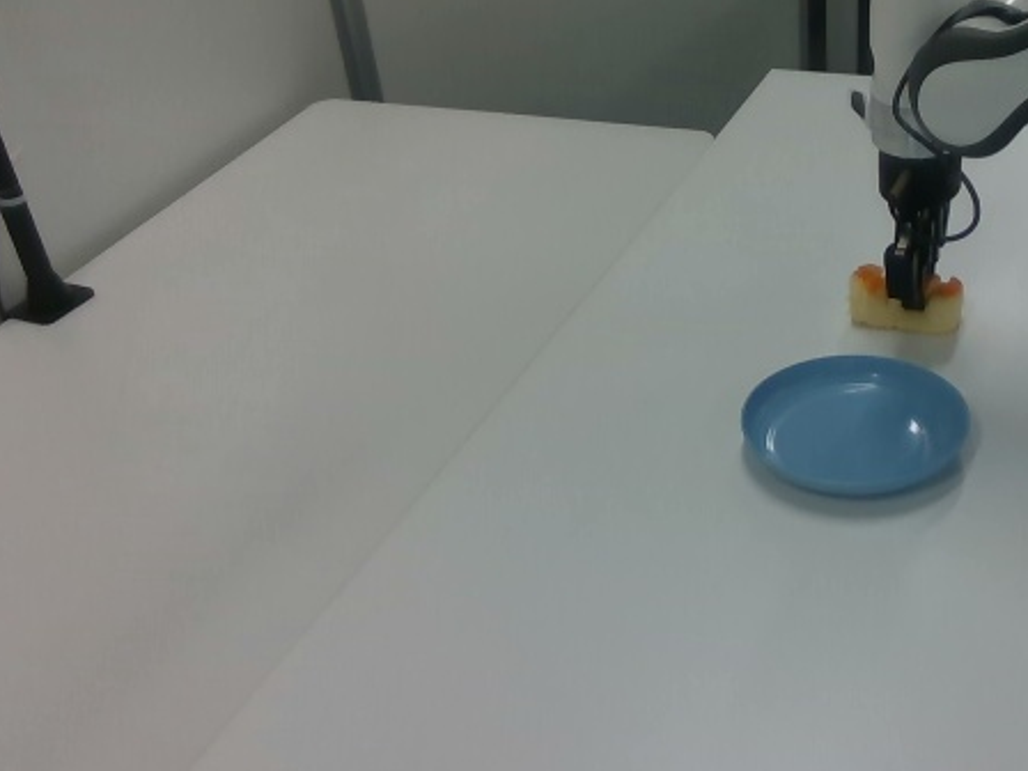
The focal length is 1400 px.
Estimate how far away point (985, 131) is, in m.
1.074
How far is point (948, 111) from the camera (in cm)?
107.2
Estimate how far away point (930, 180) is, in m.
1.245
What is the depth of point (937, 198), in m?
1.259
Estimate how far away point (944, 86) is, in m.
1.065
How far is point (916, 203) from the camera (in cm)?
126.1
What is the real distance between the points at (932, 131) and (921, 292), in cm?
26.3
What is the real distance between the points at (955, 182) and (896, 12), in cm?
18.0
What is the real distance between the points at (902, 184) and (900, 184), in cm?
0.2
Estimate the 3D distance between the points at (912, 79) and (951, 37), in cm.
4.6
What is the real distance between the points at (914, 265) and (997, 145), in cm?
20.5
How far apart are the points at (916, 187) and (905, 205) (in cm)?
2.2
